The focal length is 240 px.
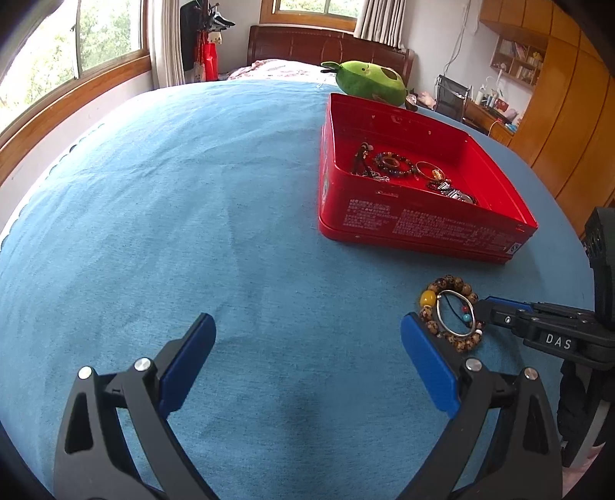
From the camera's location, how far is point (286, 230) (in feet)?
0.67

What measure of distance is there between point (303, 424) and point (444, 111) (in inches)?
105.24

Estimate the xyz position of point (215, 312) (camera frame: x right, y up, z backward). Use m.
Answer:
(-0.065, -0.042, -0.153)

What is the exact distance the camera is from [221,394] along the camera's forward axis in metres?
0.12

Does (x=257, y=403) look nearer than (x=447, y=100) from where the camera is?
Yes

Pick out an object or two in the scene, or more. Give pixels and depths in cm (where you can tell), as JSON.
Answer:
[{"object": "green plush toy", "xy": [369, 79], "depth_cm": 42.8}, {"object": "tin", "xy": [404, 223], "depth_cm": 18.5}, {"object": "bracelet", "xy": [450, 285]}, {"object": "blue cloth", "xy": [173, 192], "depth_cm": 22.0}]

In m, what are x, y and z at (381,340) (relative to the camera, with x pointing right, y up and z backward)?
(0.052, -0.064, -0.156)

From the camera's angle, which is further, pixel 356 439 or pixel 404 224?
pixel 404 224

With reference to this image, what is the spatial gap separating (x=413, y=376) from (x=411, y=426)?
3.9 centimetres

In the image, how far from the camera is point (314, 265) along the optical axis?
188mm

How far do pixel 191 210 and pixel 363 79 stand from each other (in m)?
0.49

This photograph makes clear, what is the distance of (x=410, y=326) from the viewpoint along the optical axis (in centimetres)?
10.4

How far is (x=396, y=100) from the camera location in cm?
45.6

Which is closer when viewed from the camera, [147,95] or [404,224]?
[404,224]

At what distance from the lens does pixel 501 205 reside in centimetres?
24.0

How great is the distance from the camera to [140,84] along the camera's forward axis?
3.444ft

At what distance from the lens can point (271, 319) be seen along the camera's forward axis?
0.16 m

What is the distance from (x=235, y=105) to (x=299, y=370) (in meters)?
0.47
